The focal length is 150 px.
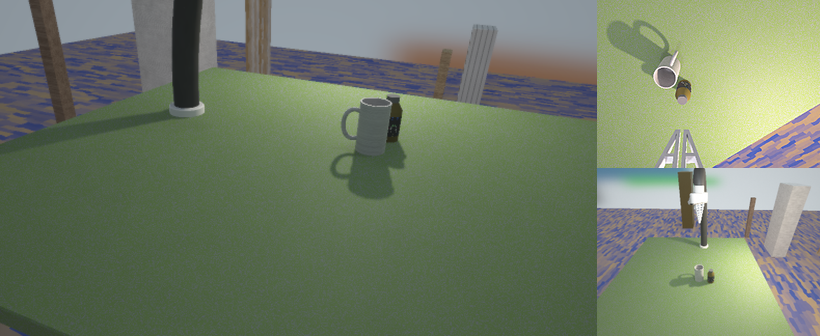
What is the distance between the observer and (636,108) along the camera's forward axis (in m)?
0.578

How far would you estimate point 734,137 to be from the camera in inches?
26.57

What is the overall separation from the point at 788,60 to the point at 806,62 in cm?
6.1

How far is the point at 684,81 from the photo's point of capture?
0.533 meters

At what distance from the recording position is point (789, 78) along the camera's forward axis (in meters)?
0.575

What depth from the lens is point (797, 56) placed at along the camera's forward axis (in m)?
0.545

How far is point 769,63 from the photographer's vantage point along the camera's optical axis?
546mm

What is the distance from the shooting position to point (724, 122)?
25.05 inches

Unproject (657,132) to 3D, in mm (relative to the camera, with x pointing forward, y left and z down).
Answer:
(635, 227, 216)

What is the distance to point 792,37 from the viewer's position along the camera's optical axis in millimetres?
519

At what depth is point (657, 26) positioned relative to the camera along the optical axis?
0.469 metres

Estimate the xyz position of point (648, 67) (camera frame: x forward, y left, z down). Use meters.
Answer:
(0.516, 0.210, -0.055)

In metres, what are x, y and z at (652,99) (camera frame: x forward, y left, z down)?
(0.568, 0.219, 0.064)

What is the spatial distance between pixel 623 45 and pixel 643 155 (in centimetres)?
52.9
